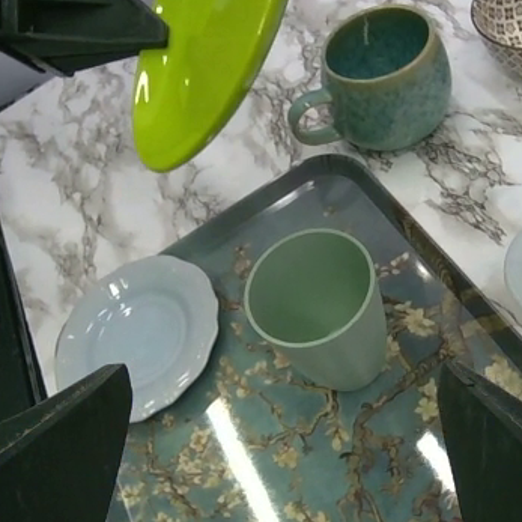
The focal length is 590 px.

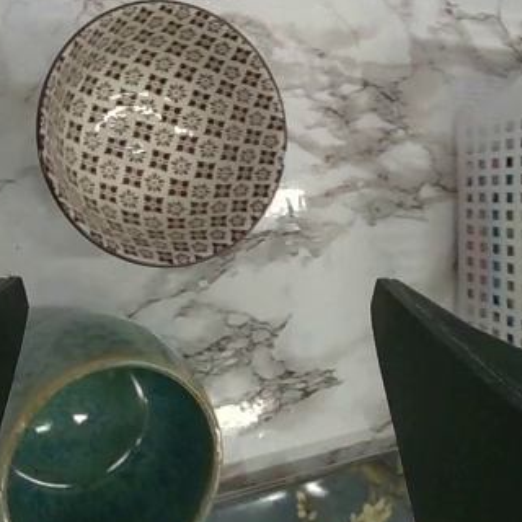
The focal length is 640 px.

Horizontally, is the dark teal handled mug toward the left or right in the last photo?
Left.
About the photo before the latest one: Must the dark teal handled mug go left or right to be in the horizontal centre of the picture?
Left.
